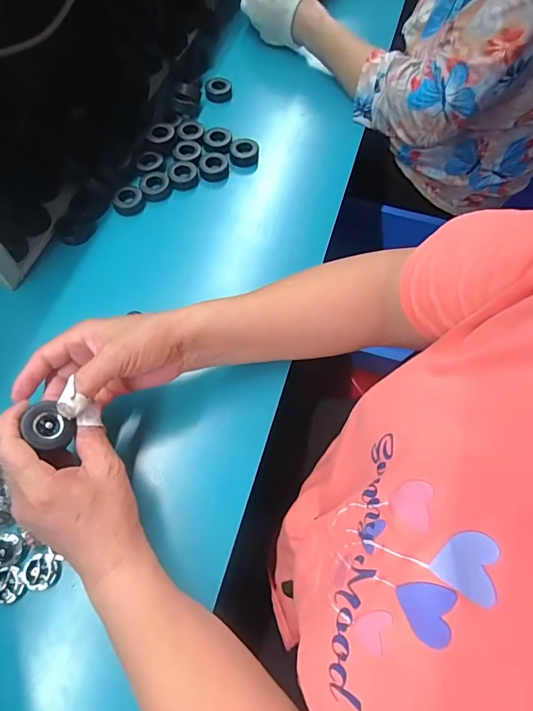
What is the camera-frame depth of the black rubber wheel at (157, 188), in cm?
52.2
